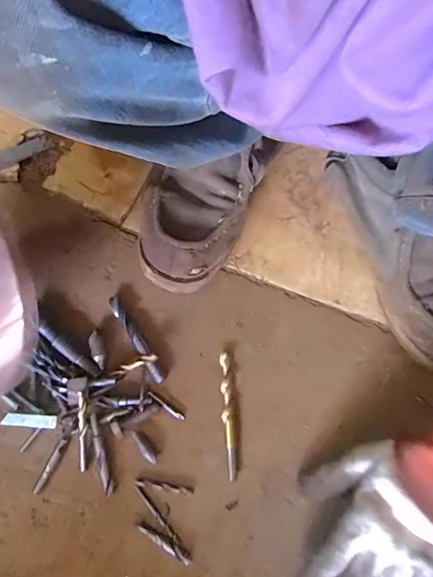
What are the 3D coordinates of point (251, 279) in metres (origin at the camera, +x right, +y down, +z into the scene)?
(0.039, -0.009, 0.496)

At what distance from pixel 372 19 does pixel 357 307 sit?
1.146ft

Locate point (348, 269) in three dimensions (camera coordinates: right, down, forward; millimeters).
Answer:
(149, -20, 508)

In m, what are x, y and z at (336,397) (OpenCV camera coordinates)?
(0.125, 0.115, 0.457)

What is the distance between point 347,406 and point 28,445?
1.080 feet

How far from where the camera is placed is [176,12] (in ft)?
0.58

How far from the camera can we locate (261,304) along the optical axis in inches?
19.06

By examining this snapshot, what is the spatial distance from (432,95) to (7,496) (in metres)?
0.46

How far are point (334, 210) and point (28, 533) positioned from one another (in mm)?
479

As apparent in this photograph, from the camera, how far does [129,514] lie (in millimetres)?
407

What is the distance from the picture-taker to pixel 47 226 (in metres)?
0.50

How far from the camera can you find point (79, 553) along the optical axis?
1.274 ft

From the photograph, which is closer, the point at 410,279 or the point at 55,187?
the point at 410,279

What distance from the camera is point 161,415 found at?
0.44m

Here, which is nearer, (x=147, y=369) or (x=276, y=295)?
(x=147, y=369)

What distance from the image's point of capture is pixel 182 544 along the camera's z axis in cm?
40.0

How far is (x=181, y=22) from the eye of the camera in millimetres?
181

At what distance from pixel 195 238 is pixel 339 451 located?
0.850 ft

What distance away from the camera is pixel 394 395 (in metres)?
0.46

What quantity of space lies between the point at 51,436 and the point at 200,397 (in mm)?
156
